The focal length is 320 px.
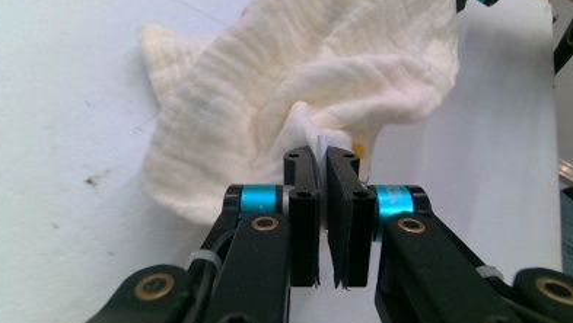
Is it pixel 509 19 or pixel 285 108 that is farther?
pixel 509 19

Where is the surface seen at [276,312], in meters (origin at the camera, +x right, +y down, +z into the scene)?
(-0.002, 0.023, 0.049)

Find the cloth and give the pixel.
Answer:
[299,79]

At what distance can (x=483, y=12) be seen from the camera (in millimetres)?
363

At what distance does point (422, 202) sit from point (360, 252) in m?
0.02

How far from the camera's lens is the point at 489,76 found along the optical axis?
29.1 centimetres

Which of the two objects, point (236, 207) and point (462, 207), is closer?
point (236, 207)

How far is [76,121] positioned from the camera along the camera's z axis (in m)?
0.19

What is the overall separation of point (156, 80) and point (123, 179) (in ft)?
0.24

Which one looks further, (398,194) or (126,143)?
(126,143)

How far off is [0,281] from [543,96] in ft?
1.34

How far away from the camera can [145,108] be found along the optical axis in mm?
205

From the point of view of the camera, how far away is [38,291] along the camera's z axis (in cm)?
14.0

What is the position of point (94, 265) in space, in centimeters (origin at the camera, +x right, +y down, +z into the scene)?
(-9.1, 4.9, 14.9)

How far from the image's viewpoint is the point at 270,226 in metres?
0.07

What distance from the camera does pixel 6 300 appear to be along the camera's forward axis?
0.448 feet

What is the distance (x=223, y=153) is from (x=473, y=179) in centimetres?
17.3

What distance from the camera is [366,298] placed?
0.16 meters
